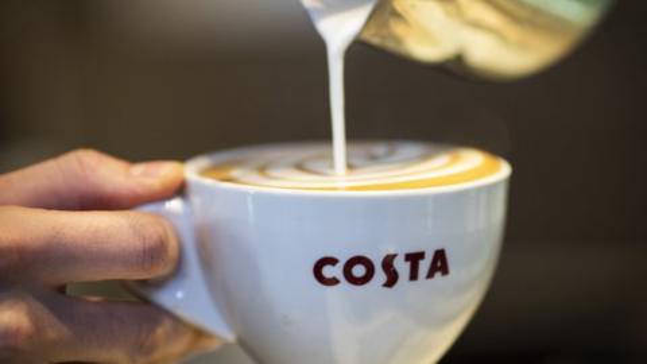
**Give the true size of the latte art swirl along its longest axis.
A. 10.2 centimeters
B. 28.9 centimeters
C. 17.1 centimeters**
A

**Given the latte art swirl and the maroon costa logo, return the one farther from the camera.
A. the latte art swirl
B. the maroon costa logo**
A

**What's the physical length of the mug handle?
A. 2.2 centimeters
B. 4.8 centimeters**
B

